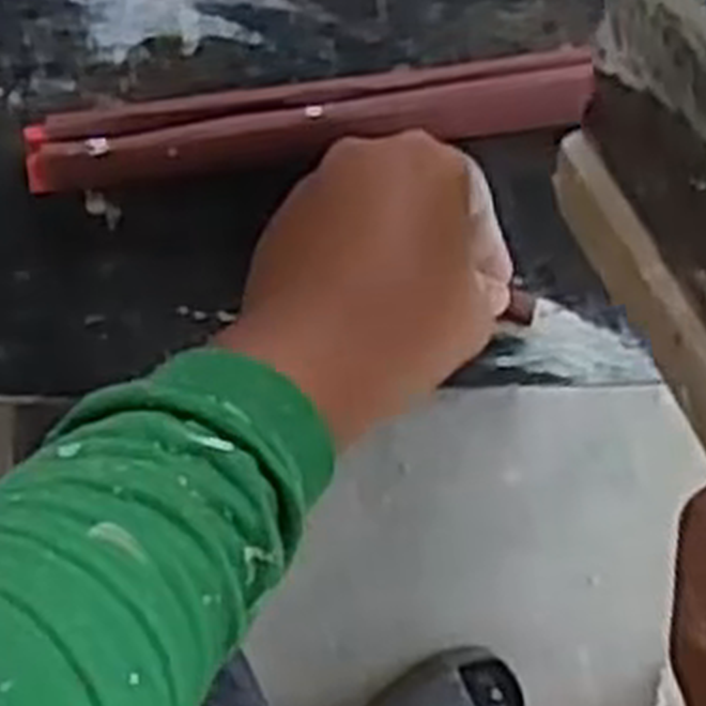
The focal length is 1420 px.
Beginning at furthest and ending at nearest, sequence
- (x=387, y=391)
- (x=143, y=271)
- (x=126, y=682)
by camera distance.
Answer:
(x=143, y=271)
(x=387, y=391)
(x=126, y=682)

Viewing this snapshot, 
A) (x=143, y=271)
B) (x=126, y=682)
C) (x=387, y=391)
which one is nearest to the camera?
(x=126, y=682)

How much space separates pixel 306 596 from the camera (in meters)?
1.363

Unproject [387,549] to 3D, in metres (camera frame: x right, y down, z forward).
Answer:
(0.032, 0.187, 1.372)

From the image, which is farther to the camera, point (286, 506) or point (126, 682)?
point (286, 506)

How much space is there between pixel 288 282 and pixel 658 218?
0.125 meters

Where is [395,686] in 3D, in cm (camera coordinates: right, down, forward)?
(3.8, 31.1, 135.0)

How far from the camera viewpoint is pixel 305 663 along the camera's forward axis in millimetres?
1354

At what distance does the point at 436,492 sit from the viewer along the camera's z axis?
1.375 meters

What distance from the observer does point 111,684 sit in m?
0.340

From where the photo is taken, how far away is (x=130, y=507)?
0.371 meters

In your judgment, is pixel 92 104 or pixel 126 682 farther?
pixel 92 104

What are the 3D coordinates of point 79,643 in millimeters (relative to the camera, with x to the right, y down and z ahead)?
(-65, 69, 335)

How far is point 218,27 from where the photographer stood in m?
0.588

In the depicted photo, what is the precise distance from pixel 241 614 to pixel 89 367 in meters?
0.208

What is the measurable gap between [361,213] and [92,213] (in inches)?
5.47

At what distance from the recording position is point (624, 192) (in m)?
0.479

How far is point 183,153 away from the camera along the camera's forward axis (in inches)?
22.04

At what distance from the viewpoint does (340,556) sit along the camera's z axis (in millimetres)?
1371

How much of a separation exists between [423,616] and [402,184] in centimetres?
91.6

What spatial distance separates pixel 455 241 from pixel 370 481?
0.874 m

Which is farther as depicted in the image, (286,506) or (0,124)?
(0,124)

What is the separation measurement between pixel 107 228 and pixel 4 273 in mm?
47
